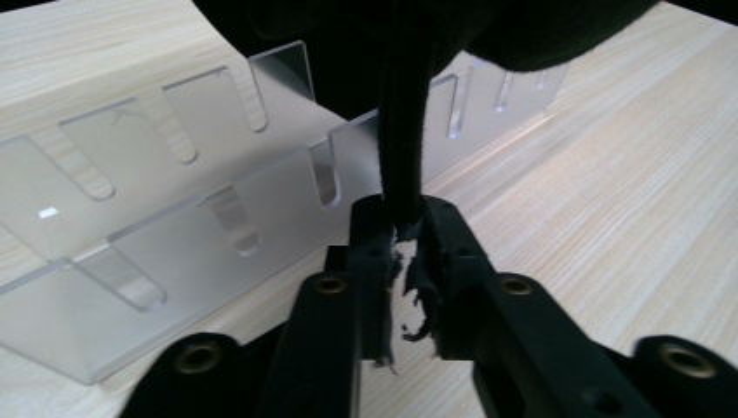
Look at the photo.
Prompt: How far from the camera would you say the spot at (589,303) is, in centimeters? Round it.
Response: 18

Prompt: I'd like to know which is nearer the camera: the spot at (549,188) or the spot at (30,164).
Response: spot at (30,164)

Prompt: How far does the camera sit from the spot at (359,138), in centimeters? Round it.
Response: 15

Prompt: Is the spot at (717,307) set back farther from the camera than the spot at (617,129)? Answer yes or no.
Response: no

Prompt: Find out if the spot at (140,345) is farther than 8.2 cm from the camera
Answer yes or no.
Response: yes

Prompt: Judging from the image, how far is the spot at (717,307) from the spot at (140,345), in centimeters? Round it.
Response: 25

